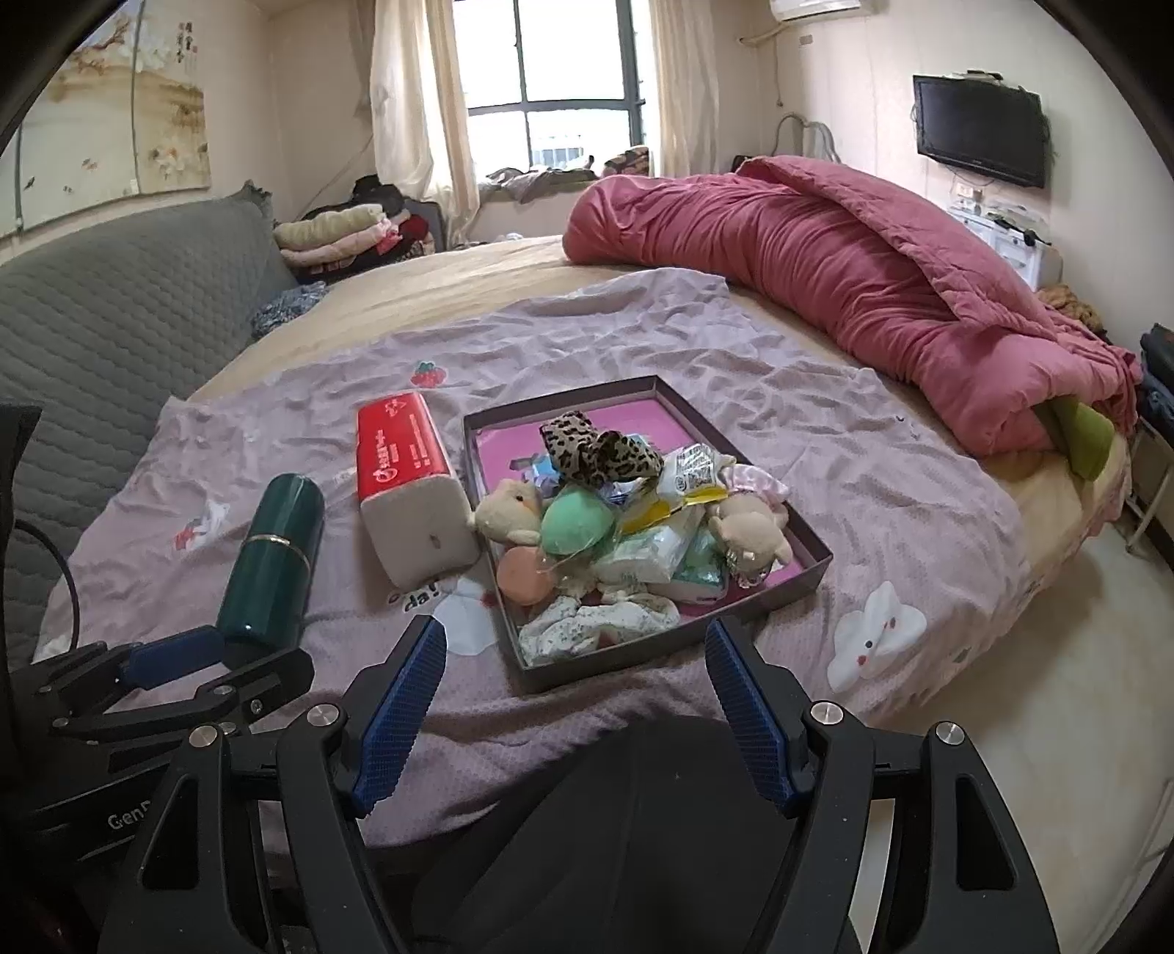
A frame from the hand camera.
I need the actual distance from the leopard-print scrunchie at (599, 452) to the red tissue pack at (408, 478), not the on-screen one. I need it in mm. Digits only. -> 133
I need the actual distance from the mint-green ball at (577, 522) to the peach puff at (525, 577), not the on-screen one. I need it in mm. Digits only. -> 49
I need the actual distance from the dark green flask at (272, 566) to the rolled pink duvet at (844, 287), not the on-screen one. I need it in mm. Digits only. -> 812
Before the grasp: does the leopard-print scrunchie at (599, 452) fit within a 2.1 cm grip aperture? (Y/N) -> N.
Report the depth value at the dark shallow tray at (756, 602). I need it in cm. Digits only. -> 27.4
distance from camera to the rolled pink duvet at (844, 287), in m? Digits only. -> 0.567
